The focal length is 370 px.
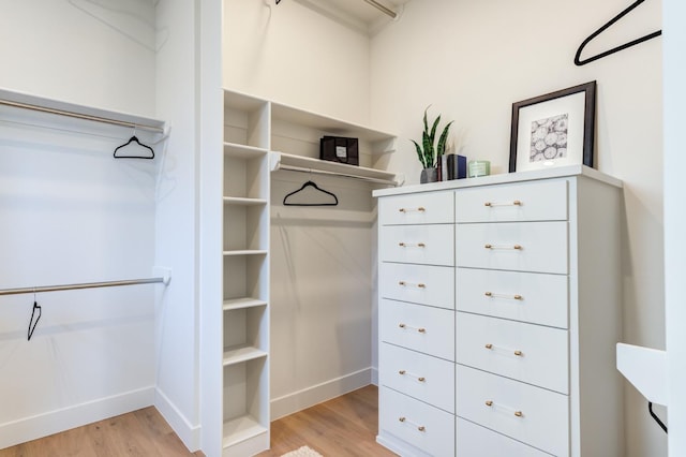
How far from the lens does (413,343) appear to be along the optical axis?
1.92 metres

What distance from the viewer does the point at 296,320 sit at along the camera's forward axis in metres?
2.51

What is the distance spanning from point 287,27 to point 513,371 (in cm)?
244

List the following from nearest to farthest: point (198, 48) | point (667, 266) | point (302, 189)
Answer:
point (667, 266) < point (198, 48) < point (302, 189)

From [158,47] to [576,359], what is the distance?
3.05m

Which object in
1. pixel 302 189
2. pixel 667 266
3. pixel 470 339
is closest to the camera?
pixel 667 266

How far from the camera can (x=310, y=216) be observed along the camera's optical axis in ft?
8.54

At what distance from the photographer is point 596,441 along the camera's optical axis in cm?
147

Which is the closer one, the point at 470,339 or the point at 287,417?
the point at 470,339

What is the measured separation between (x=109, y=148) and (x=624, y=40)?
2.98 meters

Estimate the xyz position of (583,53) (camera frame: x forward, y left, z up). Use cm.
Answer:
(188, -123, 90)

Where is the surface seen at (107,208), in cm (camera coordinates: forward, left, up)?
(242, 155, 13)

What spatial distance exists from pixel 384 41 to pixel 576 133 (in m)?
1.70

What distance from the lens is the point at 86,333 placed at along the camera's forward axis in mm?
2342

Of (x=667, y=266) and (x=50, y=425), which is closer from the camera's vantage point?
(x=667, y=266)

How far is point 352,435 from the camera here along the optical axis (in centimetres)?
219

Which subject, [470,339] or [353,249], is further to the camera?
[353,249]

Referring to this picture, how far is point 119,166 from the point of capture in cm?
246

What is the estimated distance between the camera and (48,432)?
7.13 ft

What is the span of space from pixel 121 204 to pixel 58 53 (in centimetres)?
98

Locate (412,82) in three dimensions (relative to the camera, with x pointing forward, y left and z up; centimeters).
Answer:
(272, -51, 108)

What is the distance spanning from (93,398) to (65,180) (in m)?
1.39

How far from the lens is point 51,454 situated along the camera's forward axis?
1.99m
